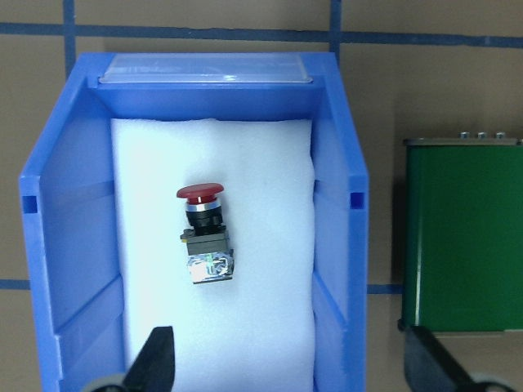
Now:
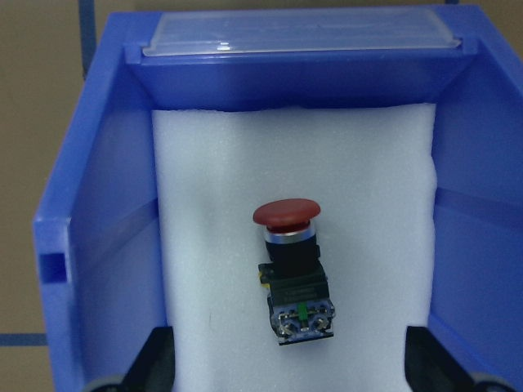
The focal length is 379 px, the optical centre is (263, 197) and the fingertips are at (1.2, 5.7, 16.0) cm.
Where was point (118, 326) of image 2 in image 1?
[74, 253]
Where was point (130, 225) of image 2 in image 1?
[88, 192]
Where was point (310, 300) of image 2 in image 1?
[215, 252]
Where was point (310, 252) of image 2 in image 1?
[216, 219]
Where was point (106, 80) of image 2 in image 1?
[71, 98]
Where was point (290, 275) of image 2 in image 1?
[202, 234]
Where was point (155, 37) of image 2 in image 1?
[108, 71]
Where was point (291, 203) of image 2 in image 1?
[205, 185]
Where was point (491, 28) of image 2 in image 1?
[334, 69]
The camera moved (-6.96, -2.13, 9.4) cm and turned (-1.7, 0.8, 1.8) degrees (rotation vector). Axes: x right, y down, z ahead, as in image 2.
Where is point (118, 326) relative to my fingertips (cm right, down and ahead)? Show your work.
Match in image 1: (74, 253)
Lens distortion: small
Corrected for the turn = (74, 253) rotated by (1.7, -0.8, -1.8) degrees = (70, 248)
Disparity in y = 248 - 326 = -78 px
Pixels from centre = 248 - 197 = 51 px
Depth = (focal length * move down - pixels from centre * move ahead) / disparity = (379 * (-2.13) - 51 * 9.4) / (-78) = (-807.27 - 479.4) / (-78) = -1286.67 / (-78) = 16.5 cm
Right of the camera = (x - centre x) * depth / focal length = (118 - 263) * 16.5 / 379 = -6.3 cm
Down from the camera = (y - centre y) * depth / focal length = (326 - 197) * 16.5 / 379 = 5.6 cm
From the fingertips = (right, down, depth) - fingertips = (-6.3, 5.6, 16.5) - (1.2, 5.7, 16.0) = (-7.5, -0.1, 0.5) cm
Between the fingers? no
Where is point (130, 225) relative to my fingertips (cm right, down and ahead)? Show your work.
Match in image 1: (88, 192)
Lens distortion: small
Corrected for the turn = (88, 192) rotated by (1.7, -0.8, -1.8) degrees = (81, 186)
Disparity in x = 81 - 130 = -49 px
Pixels from centre = 81 - 263 = -182 px
Depth = (focal length * move right - pixels from centre * move ahead) / disparity = (379 * (-6.96) - (-182) * 9.4) / (-49) = (-2637.84 - (-1710.8)) / (-49) = -927.04 / (-49) = 18.9 cm
Right of the camera = (x - centre x) * depth / focal length = (130 - 263) * 18.9 / 379 = -6.6 cm
Down from the camera = (y - centre y) * depth / focal length = (225 - 197) * 18.9 / 379 = 1.4 cm
From the fingertips = (right, down, depth) - fingertips = (-6.6, 1.4, 18.9) - (1.2, 5.7, 16.0) = (-7.8, -4.3, 2.9) cm
Between the fingers? no
